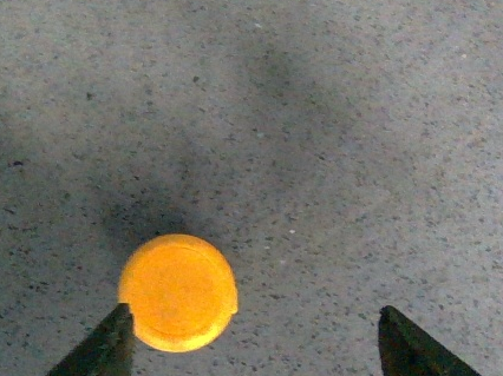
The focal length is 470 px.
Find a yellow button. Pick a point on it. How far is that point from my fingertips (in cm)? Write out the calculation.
Where the fingertips would meet: at (256, 319), depth ≈ 10.0 cm
Yellow button: at (178, 290), depth ≈ 14.4 cm
Ahead = object depth − fingertip depth = 14.4 − 10.0 = 4.4 cm
Right of the fingertips ≈ -2.0 cm
Down from the fingertips ≈ 0.1 cm
Distance = √(ahead² + right² + down²) = √(4.4² + (-2.0)² + 0.1²) = 4.8 cm
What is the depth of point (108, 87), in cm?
23.8
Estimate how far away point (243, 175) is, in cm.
23.4
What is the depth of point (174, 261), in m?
0.146
